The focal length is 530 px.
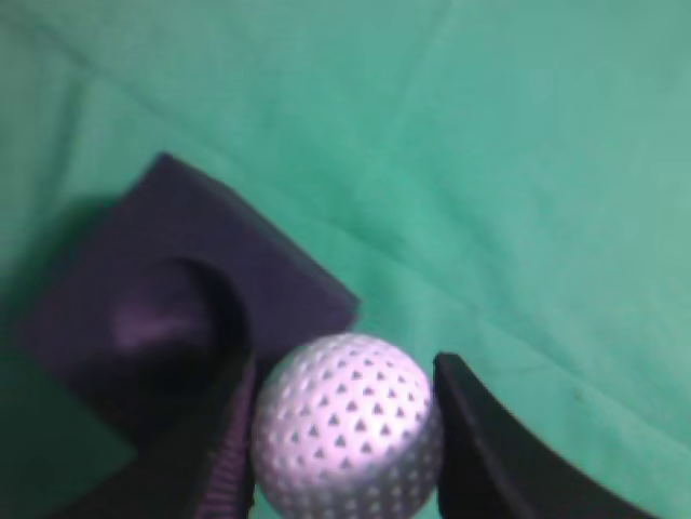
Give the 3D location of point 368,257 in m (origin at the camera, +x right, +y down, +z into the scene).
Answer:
(0.010, 0.009, 0.251)

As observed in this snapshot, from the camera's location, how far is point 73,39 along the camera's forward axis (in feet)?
0.868

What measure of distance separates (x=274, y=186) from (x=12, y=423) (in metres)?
0.167

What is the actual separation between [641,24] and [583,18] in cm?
2.8

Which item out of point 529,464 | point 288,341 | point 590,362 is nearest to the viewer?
point 529,464

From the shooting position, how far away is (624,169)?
0.825 ft

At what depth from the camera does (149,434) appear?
16.9cm

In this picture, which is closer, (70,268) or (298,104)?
(70,268)

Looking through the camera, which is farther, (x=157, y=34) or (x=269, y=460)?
(x=157, y=34)

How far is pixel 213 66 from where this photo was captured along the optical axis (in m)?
0.260

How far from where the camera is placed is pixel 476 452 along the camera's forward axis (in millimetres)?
81

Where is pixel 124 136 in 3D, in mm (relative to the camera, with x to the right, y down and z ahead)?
(-108, -50, 259)

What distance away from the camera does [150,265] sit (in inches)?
6.75

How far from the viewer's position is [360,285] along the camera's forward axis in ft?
0.820

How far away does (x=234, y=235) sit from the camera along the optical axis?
0.172 m

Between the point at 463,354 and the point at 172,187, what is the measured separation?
15.1cm

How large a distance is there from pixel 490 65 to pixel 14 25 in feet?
0.777
